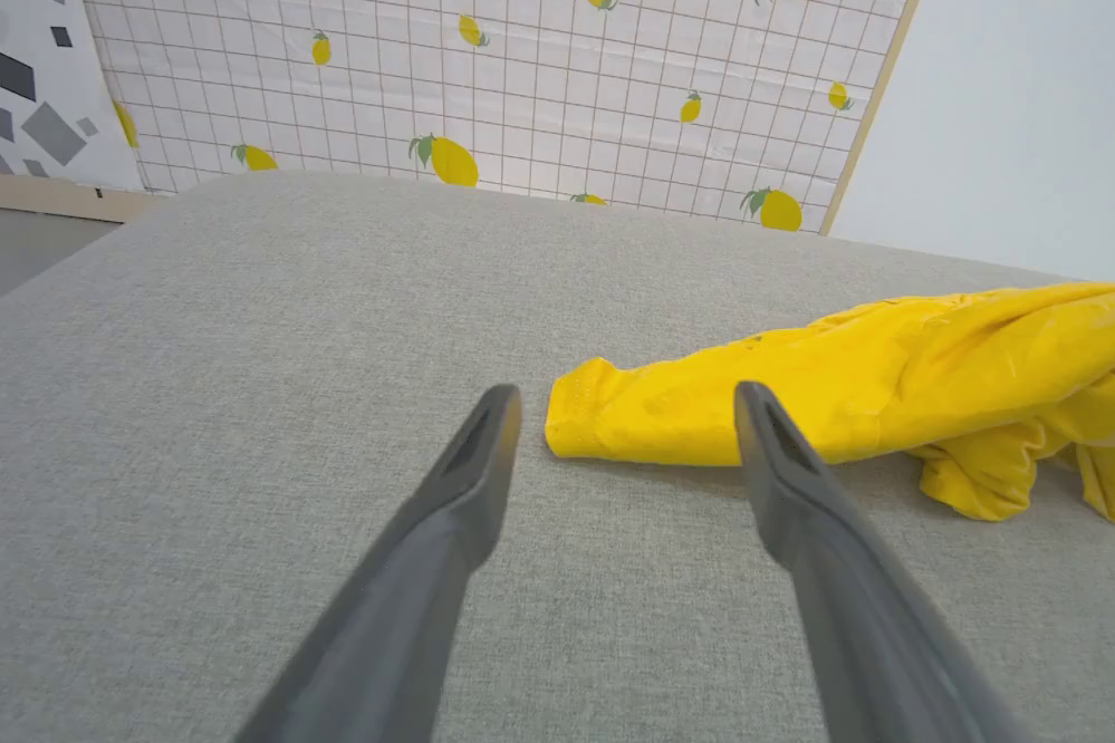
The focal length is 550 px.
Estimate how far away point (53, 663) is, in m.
0.15
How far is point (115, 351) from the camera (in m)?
0.24
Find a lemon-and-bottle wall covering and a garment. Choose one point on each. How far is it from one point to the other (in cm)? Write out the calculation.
Lemon-and-bottle wall covering: pixel (664, 95), depth ≈ 86.4 cm
Garment: pixel (1085, 377), depth ≈ 18.9 cm
Gap across the image ≈ 43.8 cm
Depth gap = 86.4 − 18.9 = 67.5 cm
Straight-line distance = √(gap across the image² + depth gap²) = √(43.8² + 67.5²) = 80.5 cm
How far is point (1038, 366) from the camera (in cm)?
19.5
